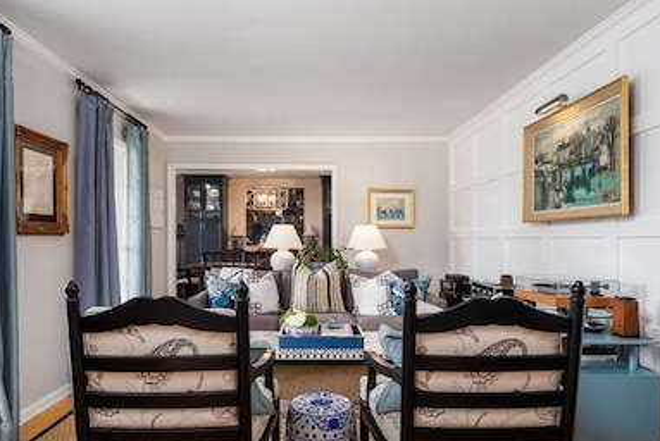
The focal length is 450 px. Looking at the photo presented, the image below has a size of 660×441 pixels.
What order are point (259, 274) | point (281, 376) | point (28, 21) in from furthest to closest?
point (259, 274), point (281, 376), point (28, 21)

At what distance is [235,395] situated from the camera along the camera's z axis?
56.6 inches

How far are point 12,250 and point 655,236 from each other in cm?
341

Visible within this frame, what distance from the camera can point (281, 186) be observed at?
8.94 meters

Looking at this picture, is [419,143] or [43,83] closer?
[43,83]

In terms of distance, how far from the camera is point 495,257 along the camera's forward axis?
4528mm

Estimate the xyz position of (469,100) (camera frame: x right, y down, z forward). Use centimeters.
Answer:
(128, -110, 443)

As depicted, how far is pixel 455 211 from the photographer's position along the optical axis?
565 centimetres

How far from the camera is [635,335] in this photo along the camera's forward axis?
7.90 feet

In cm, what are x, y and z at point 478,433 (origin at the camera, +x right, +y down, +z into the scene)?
(48, 70, 150)

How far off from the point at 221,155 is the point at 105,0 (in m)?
3.35

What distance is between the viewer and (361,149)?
230 inches

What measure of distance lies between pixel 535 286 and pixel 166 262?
14.2 ft

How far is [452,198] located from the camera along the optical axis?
578 cm

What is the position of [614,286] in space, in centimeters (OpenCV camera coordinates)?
(161, 39, 273)

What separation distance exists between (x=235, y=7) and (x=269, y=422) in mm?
2123

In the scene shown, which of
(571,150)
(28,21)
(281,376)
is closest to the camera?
(28,21)

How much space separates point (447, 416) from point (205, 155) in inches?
191

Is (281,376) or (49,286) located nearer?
(49,286)

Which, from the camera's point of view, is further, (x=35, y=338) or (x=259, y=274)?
(x=259, y=274)

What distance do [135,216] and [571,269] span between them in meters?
3.82

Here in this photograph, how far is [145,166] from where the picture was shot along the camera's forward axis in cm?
460

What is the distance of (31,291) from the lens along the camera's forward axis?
2.78 m
